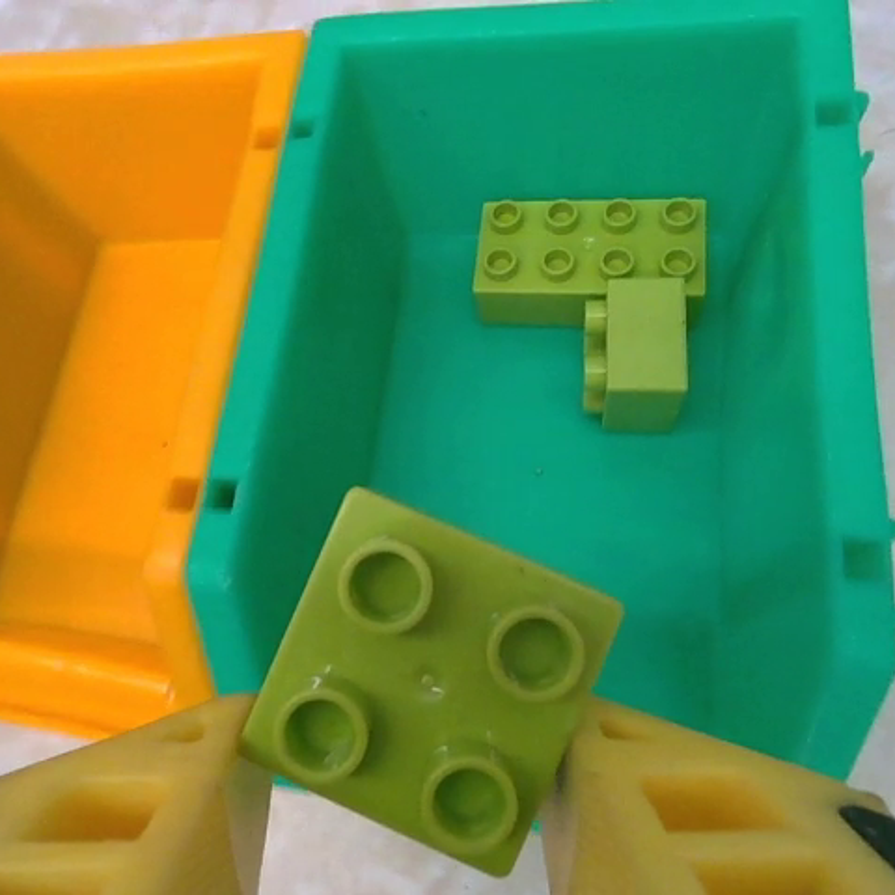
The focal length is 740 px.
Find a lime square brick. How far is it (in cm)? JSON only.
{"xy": [433, 702], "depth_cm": 7.6}
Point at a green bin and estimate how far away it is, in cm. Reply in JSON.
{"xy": [817, 373], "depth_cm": 12.8}
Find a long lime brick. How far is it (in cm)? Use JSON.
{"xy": [593, 261], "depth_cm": 20.5}
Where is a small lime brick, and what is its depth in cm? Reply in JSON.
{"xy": [644, 357], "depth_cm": 18.2}
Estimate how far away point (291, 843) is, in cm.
19.5
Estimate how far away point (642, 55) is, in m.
0.166
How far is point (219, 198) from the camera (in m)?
0.240
